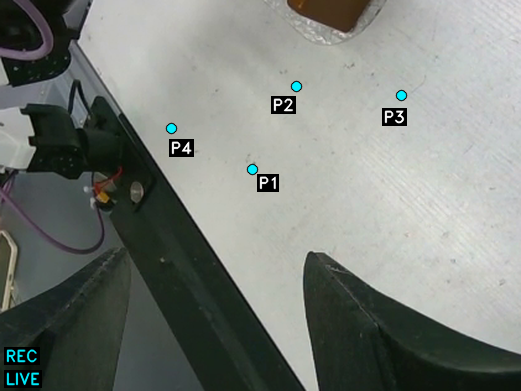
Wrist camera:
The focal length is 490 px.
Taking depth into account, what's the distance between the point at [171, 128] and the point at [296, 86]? about 8.2 inches
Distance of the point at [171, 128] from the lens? about 25.3 inches
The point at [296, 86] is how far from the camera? about 19.9 inches
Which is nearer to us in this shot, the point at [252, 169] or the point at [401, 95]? the point at [401, 95]
